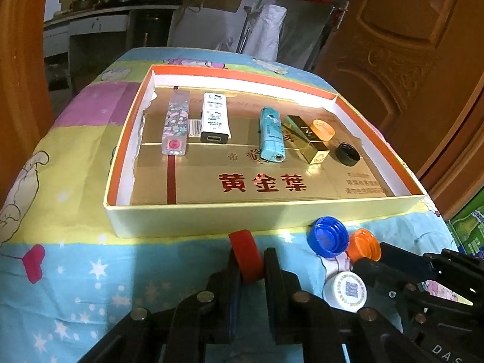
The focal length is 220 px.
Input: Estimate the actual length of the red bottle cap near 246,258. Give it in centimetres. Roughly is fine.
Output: Roughly 3cm at its longest.
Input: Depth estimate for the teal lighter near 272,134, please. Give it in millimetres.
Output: 201mm or so.
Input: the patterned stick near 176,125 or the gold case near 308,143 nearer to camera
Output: The patterned stick is the nearer one.
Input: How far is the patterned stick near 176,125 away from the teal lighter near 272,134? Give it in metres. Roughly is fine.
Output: They're about 0.09m apart.
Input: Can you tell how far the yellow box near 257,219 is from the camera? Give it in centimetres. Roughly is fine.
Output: Looks like 13cm.
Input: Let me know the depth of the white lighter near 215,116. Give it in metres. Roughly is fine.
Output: Maybe 0.20m.
